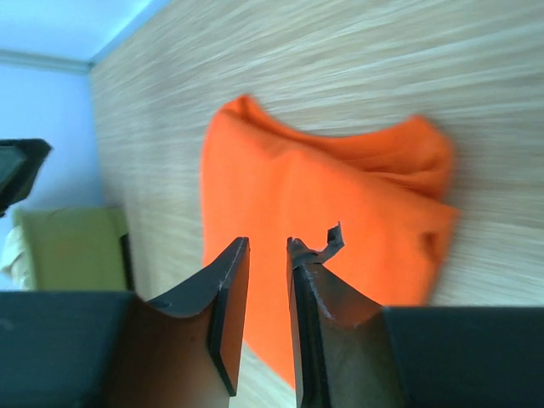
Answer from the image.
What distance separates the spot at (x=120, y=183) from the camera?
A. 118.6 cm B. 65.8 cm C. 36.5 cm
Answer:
B
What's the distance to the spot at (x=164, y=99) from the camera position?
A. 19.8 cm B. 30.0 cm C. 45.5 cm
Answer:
C
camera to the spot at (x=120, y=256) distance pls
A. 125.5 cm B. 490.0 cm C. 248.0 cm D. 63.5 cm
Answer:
D
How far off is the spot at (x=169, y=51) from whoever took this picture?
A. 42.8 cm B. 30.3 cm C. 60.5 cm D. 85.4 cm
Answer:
A
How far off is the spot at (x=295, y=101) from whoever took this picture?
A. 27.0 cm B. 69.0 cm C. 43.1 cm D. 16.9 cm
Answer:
A
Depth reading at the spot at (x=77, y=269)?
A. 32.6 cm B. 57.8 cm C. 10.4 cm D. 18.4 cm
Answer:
B
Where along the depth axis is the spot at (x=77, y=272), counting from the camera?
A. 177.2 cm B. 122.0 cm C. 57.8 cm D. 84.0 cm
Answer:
C
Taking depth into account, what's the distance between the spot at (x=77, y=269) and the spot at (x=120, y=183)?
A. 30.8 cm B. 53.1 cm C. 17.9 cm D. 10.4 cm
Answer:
C
